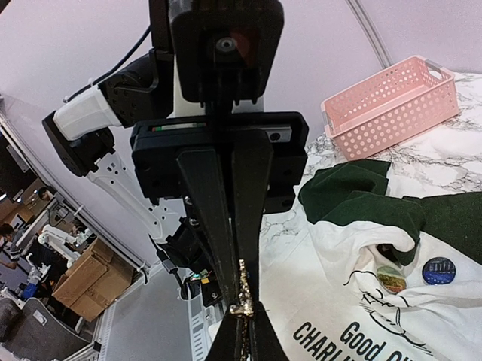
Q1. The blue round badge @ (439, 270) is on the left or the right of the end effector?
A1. Pretty sure it's right.

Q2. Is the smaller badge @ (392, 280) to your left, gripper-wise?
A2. no

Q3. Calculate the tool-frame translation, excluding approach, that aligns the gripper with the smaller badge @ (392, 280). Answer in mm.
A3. You'd move 176 mm right and 125 mm down.

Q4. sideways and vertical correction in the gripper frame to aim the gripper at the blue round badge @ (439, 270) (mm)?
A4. It's 232 mm right and 106 mm down.

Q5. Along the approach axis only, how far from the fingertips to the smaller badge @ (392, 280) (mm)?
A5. 114 mm along the approach axis.

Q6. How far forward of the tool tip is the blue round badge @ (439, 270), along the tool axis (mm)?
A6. 98 mm in the pointing direction.

